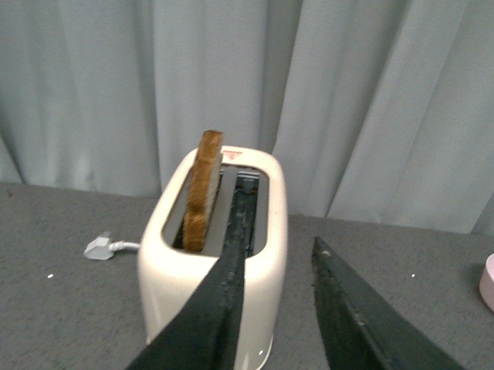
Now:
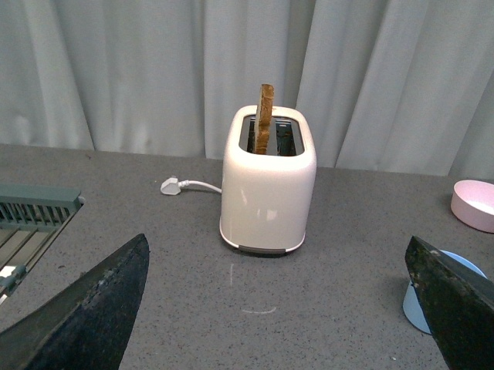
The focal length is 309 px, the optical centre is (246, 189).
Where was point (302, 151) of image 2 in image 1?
[264, 244]
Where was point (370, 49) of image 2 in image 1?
[378, 72]
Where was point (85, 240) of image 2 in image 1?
out of view
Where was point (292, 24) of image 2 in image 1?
[271, 33]
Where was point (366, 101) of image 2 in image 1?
[369, 140]
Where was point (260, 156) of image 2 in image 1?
[190, 258]
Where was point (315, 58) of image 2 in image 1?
[301, 82]
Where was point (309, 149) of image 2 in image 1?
[273, 242]
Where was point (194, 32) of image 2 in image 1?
[141, 40]
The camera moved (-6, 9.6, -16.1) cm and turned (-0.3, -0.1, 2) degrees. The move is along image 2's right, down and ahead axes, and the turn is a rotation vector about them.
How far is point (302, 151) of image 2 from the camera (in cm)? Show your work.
Match in image 1: (264, 244)
Lens distortion: small
Corrected for the turn = (264, 244) rotated by (0.3, 0.1, -2) degrees = (266, 242)
Disparity in y = 242 - 151 = 91 px
Pixels from centre = 242 - 189 = 53 px
Depth = (focal length * move down - pixels from centre * move ahead) / disparity = (309 * 9.6 - 53 * (-16.1)) / 91 = (2966.4 - (-853.3)) / 91 = 3819.7 / 91 = 42.0 cm
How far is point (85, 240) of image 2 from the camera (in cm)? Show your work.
Match in image 1: out of view, so can't triangulate
Depth ~ 49.1 cm
